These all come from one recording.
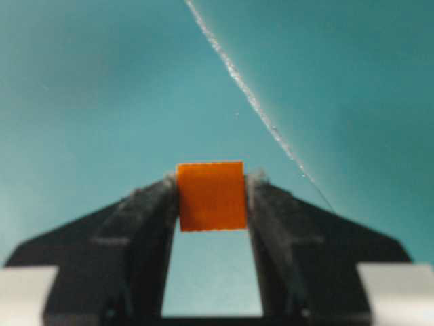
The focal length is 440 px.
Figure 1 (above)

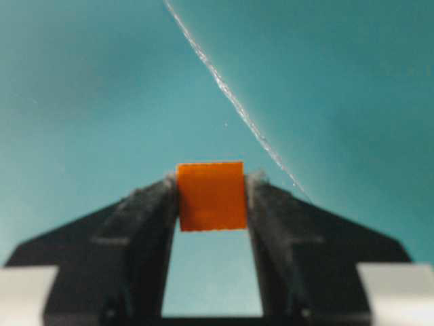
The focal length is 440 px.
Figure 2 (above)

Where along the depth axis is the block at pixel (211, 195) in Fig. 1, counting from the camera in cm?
15.3
